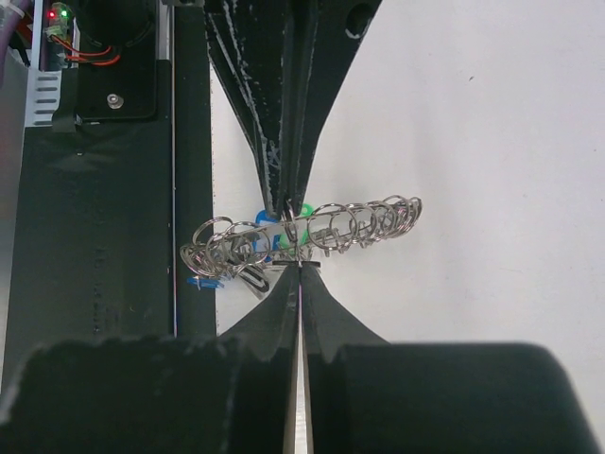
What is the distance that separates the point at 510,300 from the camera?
0.34m

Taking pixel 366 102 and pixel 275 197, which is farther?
pixel 366 102

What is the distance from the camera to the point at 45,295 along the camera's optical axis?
0.986ft

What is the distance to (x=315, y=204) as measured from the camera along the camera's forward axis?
34.3 centimetres

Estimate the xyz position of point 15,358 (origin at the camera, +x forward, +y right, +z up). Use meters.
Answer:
(0.289, -0.228, -0.100)

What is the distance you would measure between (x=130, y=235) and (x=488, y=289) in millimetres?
327

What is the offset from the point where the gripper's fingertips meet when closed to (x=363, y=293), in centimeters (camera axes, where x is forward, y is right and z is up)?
(18.1, 5.5, -3.8)

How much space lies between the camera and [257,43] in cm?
10.5

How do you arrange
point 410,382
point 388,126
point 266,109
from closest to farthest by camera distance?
point 410,382 → point 266,109 → point 388,126

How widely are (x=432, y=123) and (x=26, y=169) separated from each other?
14.99 inches

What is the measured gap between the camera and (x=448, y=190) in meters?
0.36

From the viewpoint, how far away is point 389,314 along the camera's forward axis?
1.079 ft

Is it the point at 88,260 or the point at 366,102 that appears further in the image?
the point at 366,102

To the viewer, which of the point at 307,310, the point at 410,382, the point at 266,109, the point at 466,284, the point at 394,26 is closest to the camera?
the point at 410,382

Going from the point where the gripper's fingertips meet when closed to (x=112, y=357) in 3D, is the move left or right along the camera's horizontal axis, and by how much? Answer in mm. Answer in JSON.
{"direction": "left", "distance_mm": 16}

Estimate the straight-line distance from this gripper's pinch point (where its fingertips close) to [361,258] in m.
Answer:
0.20

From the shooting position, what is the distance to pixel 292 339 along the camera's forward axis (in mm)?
80

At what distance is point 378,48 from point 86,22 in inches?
10.93

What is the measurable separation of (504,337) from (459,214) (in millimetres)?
119

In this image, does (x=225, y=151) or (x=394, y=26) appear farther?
(x=394, y=26)

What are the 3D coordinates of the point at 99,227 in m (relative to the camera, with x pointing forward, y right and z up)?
(0.316, -0.176, 0.004)

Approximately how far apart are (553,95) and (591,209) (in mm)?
128

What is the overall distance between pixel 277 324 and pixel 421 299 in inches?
10.78

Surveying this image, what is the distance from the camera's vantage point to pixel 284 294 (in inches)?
4.33

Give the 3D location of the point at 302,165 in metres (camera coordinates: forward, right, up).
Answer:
(0.138, 0.000, 0.025)

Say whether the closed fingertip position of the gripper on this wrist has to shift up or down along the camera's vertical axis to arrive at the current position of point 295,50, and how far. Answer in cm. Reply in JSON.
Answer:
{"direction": "up", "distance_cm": 7.2}

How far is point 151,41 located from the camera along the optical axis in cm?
35.2
